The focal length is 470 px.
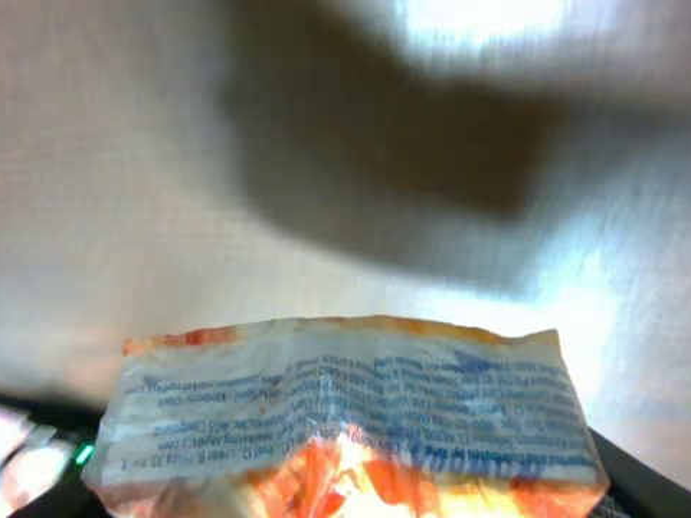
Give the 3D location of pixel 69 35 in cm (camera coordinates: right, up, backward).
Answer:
(-4.5, 3.7, -7.5)

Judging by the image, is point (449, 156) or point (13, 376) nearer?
point (449, 156)

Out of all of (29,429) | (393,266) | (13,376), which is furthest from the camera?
(29,429)

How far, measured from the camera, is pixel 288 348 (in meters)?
0.074

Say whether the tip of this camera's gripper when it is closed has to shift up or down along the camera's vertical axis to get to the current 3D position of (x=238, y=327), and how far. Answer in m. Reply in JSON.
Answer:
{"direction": "up", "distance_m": 0.023}

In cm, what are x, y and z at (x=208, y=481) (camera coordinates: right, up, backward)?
(-1.8, -2.9, -6.0)

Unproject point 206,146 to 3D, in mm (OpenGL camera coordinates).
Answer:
(-27, 22, -90)

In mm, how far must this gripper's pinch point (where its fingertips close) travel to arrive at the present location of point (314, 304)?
47

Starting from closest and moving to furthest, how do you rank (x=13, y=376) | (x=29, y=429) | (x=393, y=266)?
1. (x=393, y=266)
2. (x=13, y=376)
3. (x=29, y=429)

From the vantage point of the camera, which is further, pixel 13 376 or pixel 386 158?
pixel 13 376

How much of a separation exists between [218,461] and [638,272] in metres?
0.083

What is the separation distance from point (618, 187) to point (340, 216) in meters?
0.050

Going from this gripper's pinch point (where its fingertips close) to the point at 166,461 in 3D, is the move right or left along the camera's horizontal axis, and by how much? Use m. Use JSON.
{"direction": "left", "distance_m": 0.022}

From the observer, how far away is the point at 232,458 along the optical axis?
0.203 feet

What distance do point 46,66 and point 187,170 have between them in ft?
0.100

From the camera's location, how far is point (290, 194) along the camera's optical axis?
0.316 ft

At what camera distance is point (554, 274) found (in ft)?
0.319

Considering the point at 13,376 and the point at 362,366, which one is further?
the point at 13,376

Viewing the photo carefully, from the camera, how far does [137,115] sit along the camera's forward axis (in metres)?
0.088

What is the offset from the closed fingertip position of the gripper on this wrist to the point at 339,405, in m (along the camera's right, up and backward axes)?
(0.001, 0.014, 0.031)

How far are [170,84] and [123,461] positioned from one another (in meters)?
0.060

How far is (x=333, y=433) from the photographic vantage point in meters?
0.061

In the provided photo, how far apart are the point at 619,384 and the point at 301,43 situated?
125 millimetres

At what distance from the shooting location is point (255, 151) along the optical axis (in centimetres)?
8.8

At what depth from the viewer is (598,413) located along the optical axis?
6.00 inches

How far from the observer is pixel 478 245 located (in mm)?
96
